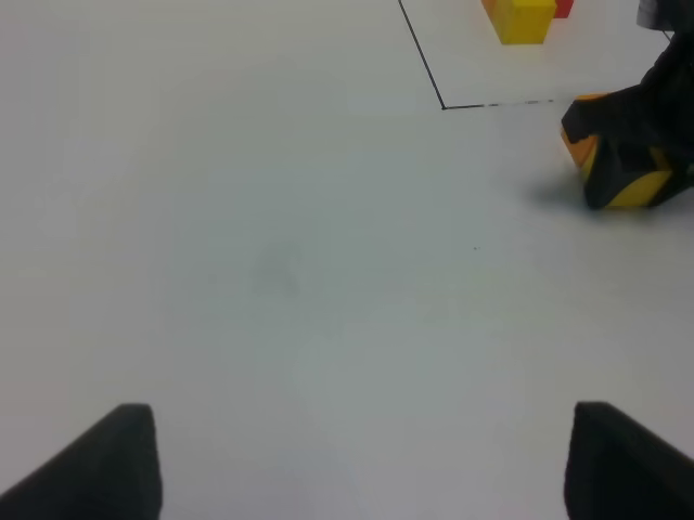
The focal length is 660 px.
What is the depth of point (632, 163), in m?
0.44
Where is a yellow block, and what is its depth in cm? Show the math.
Position in the image: (522, 22)
Endpoints: (492, 22), (550, 22)
Size in pixels = 550 - 492 = 58 px
True size ≈ 5.2 cm
Distance from the camera = focal length * true size / size in pixels = 660 * 5.2 / 58 = 59.2 cm
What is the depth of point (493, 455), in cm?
36.2
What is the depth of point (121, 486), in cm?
11.0
